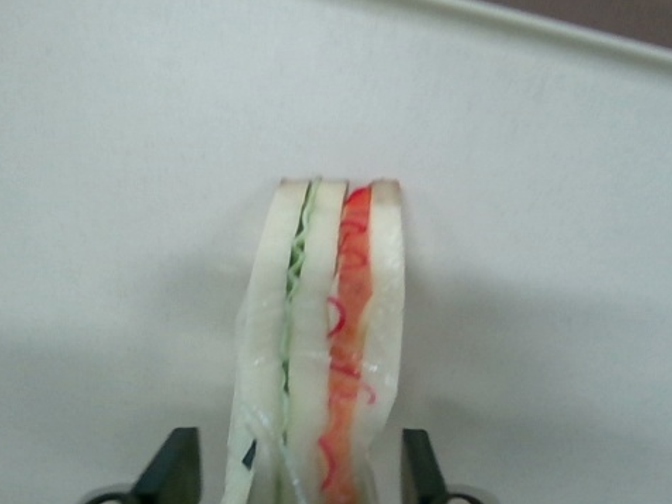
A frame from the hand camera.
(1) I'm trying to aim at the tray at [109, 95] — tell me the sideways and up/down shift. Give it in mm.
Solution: Left by 75 mm; up by 112 mm.
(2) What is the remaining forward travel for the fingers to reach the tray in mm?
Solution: 60 mm.
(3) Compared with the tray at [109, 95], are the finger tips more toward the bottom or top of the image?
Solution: Bottom.
